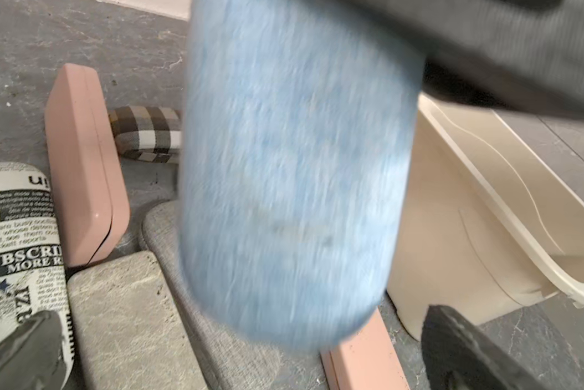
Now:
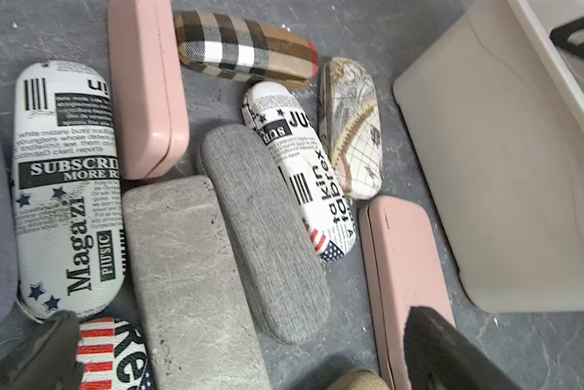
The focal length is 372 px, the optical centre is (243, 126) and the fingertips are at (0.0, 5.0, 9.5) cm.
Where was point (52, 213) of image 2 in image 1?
out of view
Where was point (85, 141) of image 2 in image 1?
[28, 232]
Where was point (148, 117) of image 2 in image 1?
[89, 205]
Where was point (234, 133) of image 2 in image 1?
[173, 209]
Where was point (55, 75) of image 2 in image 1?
out of view
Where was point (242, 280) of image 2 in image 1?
[192, 345]
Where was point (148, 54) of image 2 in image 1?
[86, 148]
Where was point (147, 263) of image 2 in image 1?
[96, 342]
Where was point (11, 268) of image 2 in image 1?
out of view
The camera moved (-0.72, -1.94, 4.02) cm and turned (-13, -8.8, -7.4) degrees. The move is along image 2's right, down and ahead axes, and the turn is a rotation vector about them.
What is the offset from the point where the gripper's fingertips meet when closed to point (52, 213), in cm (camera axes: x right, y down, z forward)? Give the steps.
Same point in image 1: out of view, so can't triangulate
Estimated depth: about 22.0 cm
Right of the camera: about -11.3 cm
Down from the camera: about 4.8 cm
Offset = (right, down, depth) - fingertips = (-11.3, 4.8, 22.0) - (0.0, 5.0, 9.5) = (-11.3, -0.2, 12.5) cm
Between the fingers? no
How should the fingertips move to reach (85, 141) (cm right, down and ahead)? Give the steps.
Same point in image 1: (28, 232)
Lens distortion: small, but non-square pixels can throw off triangulation
Estimated depth: about 24.7 cm
Right of the camera = (x - centre x) * depth / focal length = (85 - 243) * 24.7 / 372 = -10.5 cm
Down from the camera = (y - centre y) * depth / focal length = (141 - 126) * 24.7 / 372 = 1.0 cm
Offset = (right, down, depth) - fingertips = (-10.5, 1.0, 24.7) - (0.0, 5.0, 9.5) = (-10.5, -4.0, 15.2) cm
Between the fingers? no
